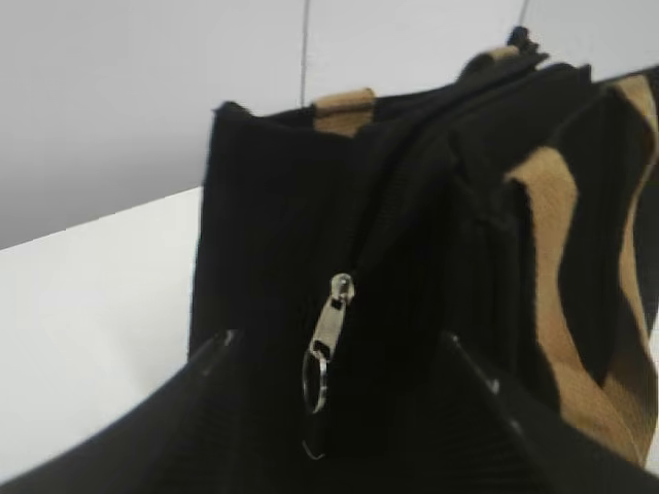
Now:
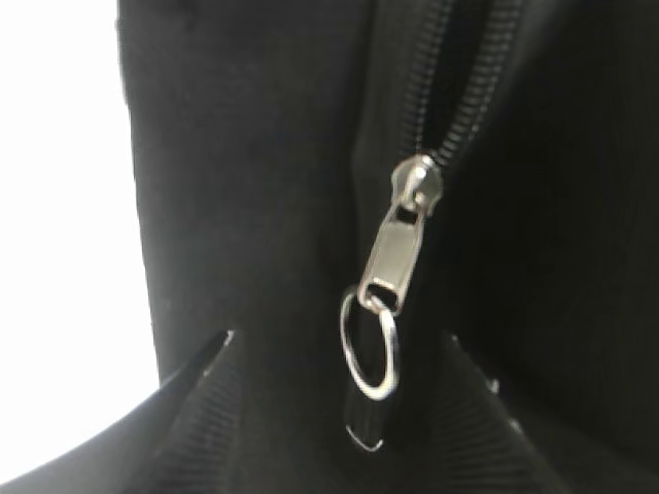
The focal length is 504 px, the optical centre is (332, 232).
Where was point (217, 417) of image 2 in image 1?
on the gripper
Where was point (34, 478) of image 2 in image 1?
on the gripper
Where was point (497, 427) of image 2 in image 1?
on the gripper
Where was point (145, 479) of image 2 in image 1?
on the gripper
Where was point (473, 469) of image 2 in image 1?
on the gripper
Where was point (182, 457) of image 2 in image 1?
on the gripper
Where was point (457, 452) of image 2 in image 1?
on the gripper
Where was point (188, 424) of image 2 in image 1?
on the gripper
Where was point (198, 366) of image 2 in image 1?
on the gripper
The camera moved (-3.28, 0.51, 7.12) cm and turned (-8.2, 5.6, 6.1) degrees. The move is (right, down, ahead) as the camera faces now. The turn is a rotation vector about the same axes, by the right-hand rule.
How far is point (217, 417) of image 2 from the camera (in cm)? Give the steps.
Same point in image 1: it moves with the camera, so can't triangulate
Estimated depth ≈ 9.4 cm
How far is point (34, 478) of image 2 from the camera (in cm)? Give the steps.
Same point in image 1: it moves with the camera, so can't triangulate
Estimated depth ≈ 6.3 cm
